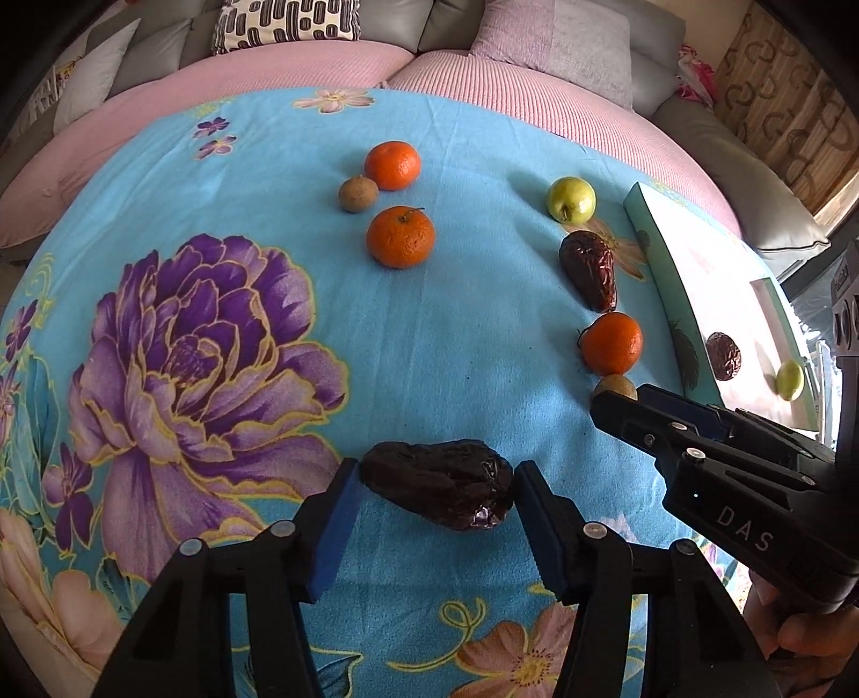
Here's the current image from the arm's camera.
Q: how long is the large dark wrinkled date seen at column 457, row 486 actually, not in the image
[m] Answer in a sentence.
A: Measured along its longest side, the large dark wrinkled date seen at column 457, row 486 is about 0.05 metres.
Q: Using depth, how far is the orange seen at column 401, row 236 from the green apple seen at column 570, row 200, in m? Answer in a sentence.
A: From the orange seen at column 401, row 236 to the green apple seen at column 570, row 200 it is 0.14 metres.
